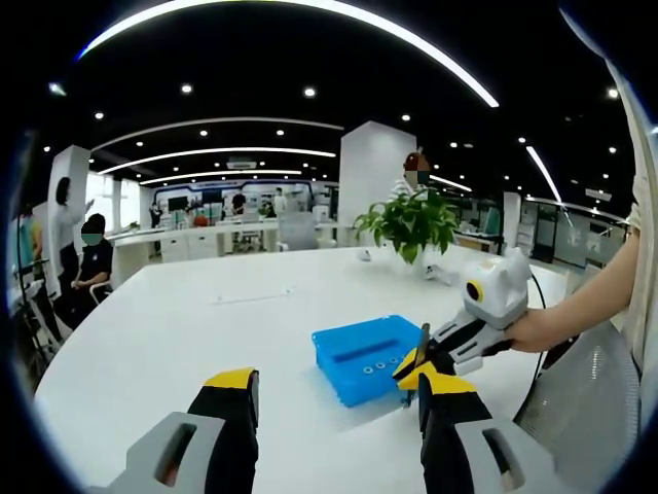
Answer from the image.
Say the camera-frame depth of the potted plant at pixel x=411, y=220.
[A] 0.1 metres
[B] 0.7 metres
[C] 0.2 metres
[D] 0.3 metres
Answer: [B] 0.7 metres
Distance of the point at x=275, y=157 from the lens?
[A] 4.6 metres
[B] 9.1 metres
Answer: [A] 4.6 metres
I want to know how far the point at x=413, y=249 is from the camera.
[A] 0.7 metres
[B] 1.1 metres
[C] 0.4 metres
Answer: [A] 0.7 metres
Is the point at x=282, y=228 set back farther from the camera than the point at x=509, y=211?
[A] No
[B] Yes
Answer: [A] No
